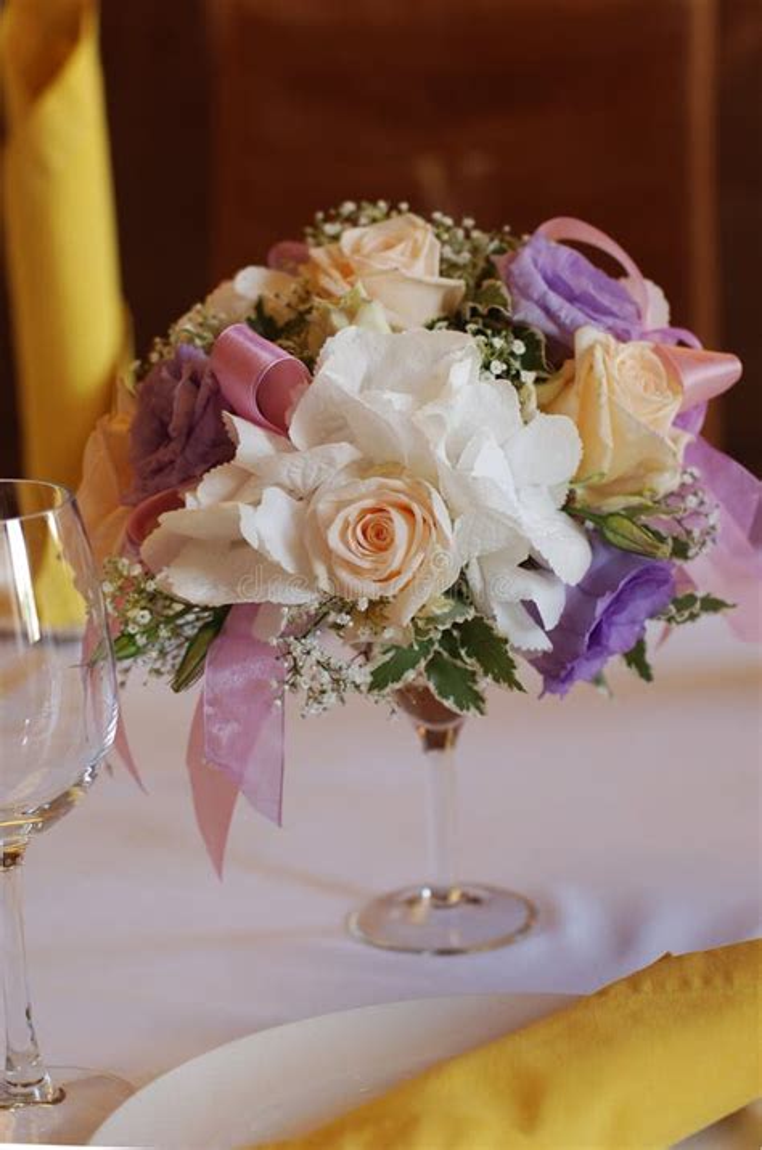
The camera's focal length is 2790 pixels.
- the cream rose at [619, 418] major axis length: 0.07m.
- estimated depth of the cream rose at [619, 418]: 1.14m.
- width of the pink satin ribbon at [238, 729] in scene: 0.04m.
